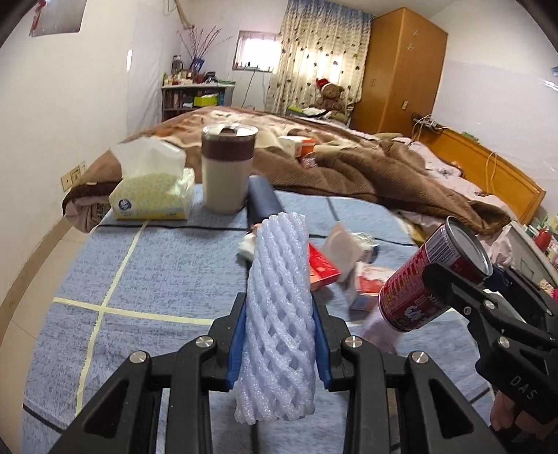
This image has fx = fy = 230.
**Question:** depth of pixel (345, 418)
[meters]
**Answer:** 0.141 m

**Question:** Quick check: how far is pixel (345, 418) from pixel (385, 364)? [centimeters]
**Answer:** 14.4 cm

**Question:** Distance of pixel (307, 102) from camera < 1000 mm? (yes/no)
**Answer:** No

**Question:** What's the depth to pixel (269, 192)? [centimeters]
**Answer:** 40.0 cm

